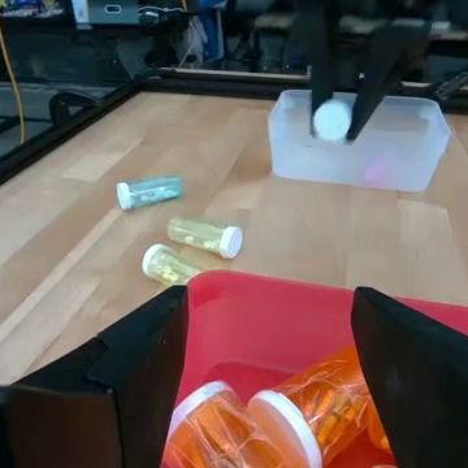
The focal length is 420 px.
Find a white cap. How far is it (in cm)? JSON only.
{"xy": [276, 415], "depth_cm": 18.6}
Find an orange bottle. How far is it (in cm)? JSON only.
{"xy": [216, 436], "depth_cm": 18.2}
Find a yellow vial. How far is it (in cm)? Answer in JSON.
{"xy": [209, 235], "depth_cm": 35.4}
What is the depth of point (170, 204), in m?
0.431
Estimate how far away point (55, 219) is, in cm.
41.0
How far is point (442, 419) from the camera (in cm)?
6.6
